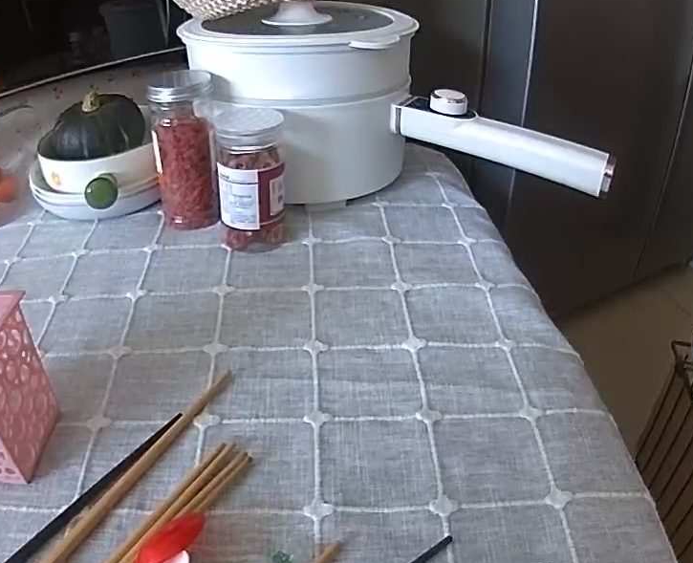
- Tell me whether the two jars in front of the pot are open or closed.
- Both jars are closed with lids on.
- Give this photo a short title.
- Cookware and chopsticks on a checked tablecloth
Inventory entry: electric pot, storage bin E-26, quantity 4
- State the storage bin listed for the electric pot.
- E-26
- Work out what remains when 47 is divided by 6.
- The remainder is 5.
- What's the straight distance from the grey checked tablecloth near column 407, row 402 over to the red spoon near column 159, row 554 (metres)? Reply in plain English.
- It's about 0.188 m.
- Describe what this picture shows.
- A table with a grey checked cloth holds a white electric pot, two jars of reddish food, a dark green squash in a bowl, a pink openwork holder and some loose chopsticks.
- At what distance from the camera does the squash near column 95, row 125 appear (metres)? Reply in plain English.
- Maybe 0.540 m.
